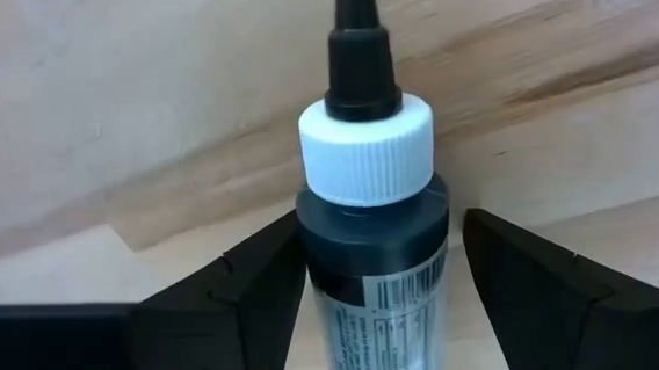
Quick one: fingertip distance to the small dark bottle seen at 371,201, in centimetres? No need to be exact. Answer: That's about 4 cm.
